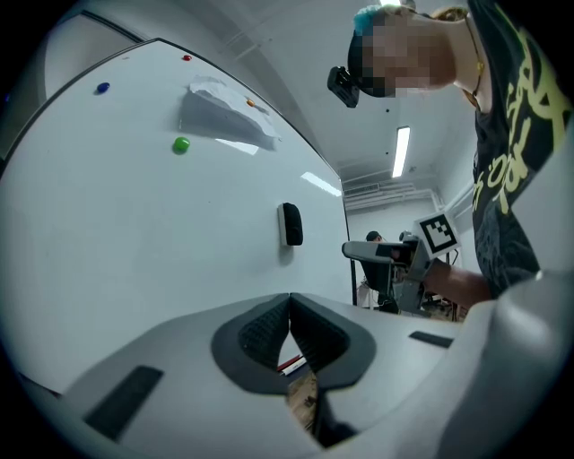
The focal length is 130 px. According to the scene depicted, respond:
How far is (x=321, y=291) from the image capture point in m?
0.41

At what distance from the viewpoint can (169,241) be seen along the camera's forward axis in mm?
160

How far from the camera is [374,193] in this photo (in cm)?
355.6

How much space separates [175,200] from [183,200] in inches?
0.51

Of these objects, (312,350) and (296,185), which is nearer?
(312,350)

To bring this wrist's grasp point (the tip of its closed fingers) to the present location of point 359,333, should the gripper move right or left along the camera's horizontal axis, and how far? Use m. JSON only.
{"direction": "right", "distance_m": 0.027}

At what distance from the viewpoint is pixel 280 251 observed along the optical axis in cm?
31.9

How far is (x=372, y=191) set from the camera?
3565 mm

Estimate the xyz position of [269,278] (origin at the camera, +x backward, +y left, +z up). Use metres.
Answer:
(-0.278, 0.038, -0.105)

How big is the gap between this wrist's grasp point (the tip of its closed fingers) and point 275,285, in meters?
0.19

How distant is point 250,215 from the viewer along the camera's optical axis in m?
0.28

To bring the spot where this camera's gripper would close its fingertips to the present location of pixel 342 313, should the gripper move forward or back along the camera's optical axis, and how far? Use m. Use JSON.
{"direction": "back", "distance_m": 0.038}

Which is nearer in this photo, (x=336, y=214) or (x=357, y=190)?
(x=336, y=214)

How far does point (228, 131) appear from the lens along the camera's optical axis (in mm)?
273

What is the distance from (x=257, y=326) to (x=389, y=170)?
4.43m

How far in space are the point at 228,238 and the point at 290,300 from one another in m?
0.18

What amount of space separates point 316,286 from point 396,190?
4.44m

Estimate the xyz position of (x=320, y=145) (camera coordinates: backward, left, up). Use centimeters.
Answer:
(-275.2, -76.3, 193.0)

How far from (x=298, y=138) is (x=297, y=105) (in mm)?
2271

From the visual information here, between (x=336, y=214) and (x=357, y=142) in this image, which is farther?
(x=357, y=142)

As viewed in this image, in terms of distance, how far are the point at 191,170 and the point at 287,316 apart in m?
0.27

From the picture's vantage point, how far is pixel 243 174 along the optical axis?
286 mm

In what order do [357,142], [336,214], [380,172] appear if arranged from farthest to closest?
[380,172] > [357,142] > [336,214]

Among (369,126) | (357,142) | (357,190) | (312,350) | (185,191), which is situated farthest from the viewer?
(357,190)

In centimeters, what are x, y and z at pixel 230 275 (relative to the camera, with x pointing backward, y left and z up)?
(-21.8, 10.0, -8.0)

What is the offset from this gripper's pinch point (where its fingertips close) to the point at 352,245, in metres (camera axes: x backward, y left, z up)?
(-0.103, -0.102, 0.027)

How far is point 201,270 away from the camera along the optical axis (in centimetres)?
18.5
